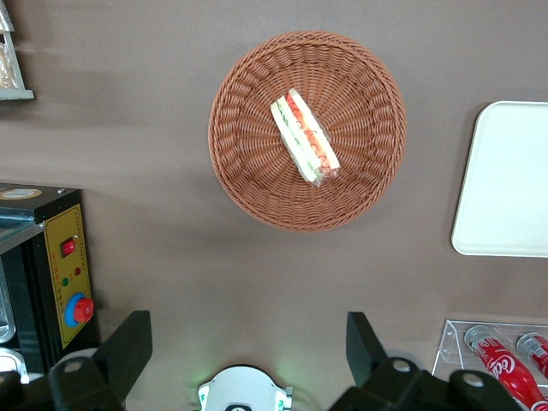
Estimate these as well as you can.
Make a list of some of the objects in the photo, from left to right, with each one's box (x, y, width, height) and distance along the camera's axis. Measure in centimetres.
1. black yellow machine: [0, 183, 99, 199], 51.1 cm
2. brown wicker basket: [209, 31, 197, 201], 51.3 cm
3. wrapped sandwich: [271, 89, 69, 98], 44.7 cm
4. white tray: [452, 101, 96, 157], 57.6 cm
5. red cola bottle: [464, 325, 84, 86], 56.3 cm

